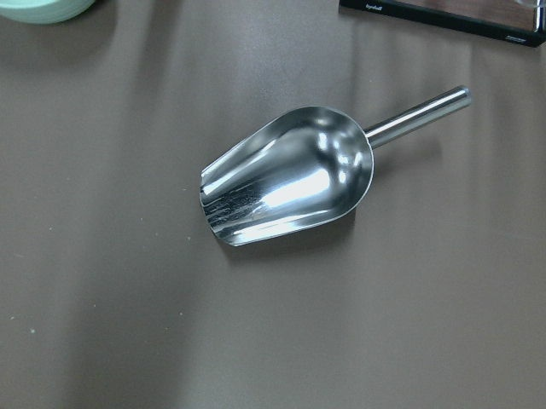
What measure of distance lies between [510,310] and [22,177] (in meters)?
0.446

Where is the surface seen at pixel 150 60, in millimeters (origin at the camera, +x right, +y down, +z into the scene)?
(-114, -132, 365)

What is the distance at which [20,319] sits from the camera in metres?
0.319

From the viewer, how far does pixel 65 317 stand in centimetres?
32.2

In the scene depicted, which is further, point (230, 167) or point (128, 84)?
point (128, 84)

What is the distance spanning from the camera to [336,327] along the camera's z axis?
13.38 inches

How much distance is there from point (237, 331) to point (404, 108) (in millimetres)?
259

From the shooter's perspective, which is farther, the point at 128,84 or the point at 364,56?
the point at 364,56

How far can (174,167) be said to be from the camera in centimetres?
35.1

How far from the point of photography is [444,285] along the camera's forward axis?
35.5cm

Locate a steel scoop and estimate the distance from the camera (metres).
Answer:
(290, 175), 0.338 metres

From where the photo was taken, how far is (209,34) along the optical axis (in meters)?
0.375

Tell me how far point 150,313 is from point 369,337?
18.8 cm

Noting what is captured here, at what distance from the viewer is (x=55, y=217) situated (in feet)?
1.097

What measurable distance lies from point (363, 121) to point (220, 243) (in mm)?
176

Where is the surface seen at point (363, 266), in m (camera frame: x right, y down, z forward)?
(0.080, 0.056, 0.351)

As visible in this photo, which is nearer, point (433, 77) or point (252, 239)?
point (252, 239)

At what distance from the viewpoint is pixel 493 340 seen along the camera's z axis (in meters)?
0.350
